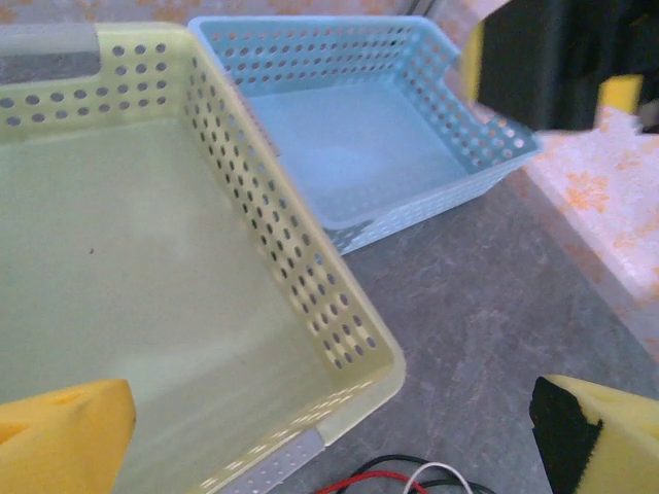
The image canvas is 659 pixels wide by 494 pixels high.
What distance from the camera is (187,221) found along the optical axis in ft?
1.020

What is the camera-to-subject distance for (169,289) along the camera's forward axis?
0.279 m

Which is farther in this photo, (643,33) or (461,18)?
(461,18)

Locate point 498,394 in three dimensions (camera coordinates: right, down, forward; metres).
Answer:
(0.146, 0.123, 0.338)

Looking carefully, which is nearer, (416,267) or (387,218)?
(387,218)

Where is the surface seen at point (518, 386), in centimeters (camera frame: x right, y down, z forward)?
(16.9, 12.1, 35.0)

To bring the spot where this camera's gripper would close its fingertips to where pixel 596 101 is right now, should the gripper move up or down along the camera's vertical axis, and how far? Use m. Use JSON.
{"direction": "up", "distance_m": 0.094}

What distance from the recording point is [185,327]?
0.889ft

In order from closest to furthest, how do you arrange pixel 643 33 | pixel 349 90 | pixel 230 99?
pixel 643 33
pixel 230 99
pixel 349 90

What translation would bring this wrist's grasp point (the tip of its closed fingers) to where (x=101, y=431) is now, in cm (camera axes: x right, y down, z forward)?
(-4.7, 0.3, -1.0)

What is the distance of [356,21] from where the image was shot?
40.4 cm

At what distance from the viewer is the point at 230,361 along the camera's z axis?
27.2cm

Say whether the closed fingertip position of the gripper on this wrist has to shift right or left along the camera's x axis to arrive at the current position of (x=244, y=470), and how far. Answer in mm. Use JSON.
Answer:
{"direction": "left", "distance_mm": 36}

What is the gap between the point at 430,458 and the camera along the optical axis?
0.289 metres

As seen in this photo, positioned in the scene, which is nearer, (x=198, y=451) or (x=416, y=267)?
(x=198, y=451)

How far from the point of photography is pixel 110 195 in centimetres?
29.8

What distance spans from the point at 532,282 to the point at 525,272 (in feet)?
0.042

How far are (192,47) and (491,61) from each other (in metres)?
0.219

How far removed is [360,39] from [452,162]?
0.172 m

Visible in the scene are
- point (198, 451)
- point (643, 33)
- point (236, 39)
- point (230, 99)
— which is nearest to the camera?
point (643, 33)

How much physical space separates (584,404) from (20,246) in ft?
1.000

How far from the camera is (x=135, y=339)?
0.255 metres

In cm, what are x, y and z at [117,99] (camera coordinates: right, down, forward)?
(-15.9, -11.4, 30.9)

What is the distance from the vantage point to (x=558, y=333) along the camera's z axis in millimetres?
400

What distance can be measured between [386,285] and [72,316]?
23.5cm

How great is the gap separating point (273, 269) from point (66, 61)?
0.647 feet

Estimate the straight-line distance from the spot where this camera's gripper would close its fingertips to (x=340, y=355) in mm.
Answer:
180
